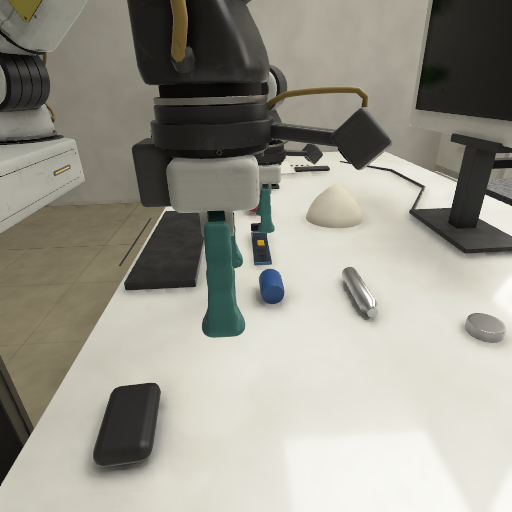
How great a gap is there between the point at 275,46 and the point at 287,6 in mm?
326

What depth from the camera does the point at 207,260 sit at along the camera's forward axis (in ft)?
0.628

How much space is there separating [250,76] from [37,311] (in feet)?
7.375

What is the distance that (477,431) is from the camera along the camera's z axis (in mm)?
390

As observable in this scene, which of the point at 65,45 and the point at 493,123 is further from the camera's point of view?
the point at 65,45

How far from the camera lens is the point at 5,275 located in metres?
2.391

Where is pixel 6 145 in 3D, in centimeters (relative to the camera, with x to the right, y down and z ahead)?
(-41.9, -18.6, 57.9)

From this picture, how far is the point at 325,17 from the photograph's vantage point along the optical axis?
10.381 feet

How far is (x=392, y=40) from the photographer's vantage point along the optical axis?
327.2 cm

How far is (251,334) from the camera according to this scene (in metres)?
0.553

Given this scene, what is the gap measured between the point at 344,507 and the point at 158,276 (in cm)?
50.5

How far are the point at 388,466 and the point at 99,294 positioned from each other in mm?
2092

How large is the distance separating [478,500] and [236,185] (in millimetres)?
377

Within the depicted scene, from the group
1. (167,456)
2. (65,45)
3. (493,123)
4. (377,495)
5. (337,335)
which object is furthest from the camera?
(65,45)

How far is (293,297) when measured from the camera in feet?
2.121

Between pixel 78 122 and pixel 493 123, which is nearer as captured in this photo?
pixel 493 123

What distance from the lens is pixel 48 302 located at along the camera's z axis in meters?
2.068

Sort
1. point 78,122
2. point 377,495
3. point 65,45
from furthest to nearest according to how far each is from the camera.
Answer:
point 78,122 → point 65,45 → point 377,495

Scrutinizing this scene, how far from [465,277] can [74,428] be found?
717 millimetres

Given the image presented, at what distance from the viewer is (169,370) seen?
1.600ft

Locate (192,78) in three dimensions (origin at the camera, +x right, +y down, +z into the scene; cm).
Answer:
(-3.0, -8.3, 16.1)

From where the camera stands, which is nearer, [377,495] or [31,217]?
[377,495]

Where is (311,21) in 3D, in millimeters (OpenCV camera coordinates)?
(510, -2157, 3172)
